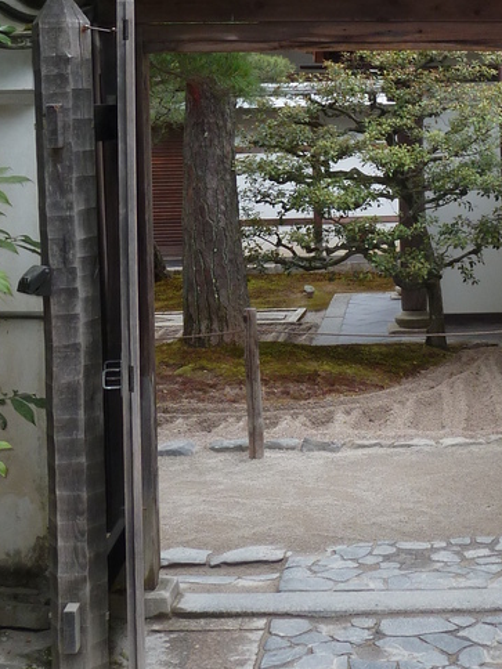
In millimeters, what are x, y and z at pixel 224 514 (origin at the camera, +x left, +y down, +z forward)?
(142, 1101, 6913)

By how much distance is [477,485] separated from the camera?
280 inches

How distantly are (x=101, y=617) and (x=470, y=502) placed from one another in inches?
127

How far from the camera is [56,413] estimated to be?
4052 mm

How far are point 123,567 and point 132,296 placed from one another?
1.45m

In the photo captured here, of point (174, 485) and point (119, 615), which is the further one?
point (174, 485)

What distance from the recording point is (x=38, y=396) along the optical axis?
16.2 ft

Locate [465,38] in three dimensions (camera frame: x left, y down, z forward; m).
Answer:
(-0.98, -1.36, 4.67)

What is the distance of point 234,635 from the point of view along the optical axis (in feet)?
16.7

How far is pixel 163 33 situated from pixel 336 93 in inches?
246

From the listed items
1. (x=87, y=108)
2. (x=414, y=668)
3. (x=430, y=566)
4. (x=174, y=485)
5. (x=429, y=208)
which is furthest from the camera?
(x=429, y=208)

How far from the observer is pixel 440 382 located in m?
10.6

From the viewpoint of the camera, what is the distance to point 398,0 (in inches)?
177

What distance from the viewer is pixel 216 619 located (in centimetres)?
526

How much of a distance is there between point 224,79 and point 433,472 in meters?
4.44

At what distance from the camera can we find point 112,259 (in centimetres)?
477

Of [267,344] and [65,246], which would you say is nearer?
[65,246]

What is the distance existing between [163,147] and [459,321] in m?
7.96

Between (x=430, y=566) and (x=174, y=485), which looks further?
(x=174, y=485)

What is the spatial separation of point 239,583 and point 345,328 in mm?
8013

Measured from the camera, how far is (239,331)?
12.3m

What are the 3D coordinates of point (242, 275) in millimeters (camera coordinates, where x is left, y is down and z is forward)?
(83, -682, 12202)

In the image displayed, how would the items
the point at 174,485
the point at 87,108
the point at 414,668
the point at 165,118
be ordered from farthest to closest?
1. the point at 165,118
2. the point at 174,485
3. the point at 414,668
4. the point at 87,108
